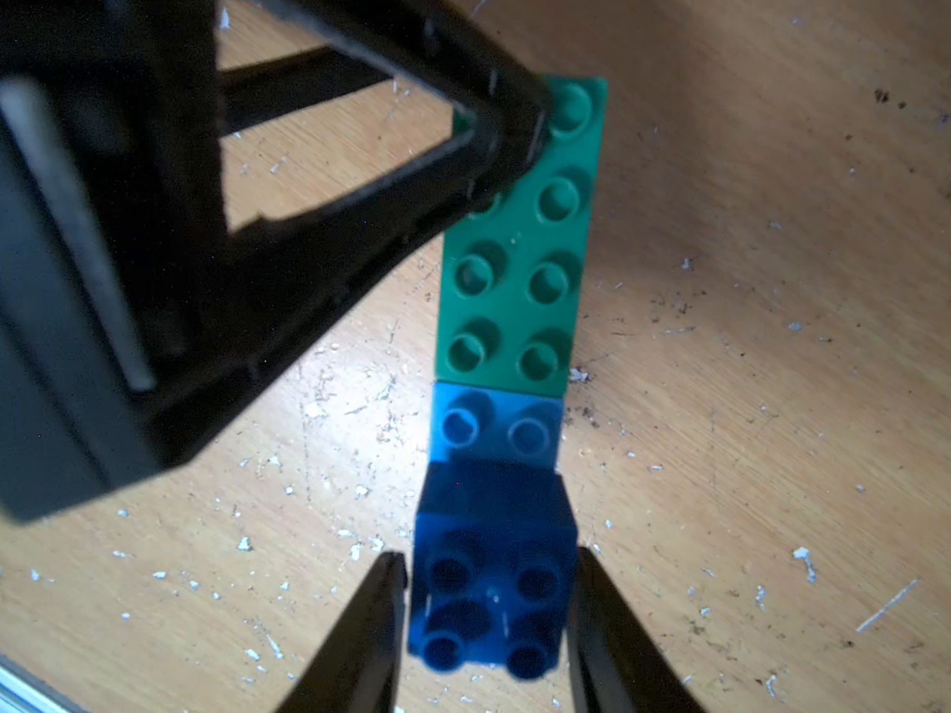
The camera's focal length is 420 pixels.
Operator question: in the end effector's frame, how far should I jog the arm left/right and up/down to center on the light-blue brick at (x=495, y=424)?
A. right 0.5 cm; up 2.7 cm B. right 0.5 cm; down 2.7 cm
A. right 0.5 cm; up 2.7 cm
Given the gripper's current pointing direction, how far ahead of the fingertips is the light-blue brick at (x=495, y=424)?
1.6 cm
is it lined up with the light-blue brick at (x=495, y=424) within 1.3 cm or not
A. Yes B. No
B. No
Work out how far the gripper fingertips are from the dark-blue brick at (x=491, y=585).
1.2 cm
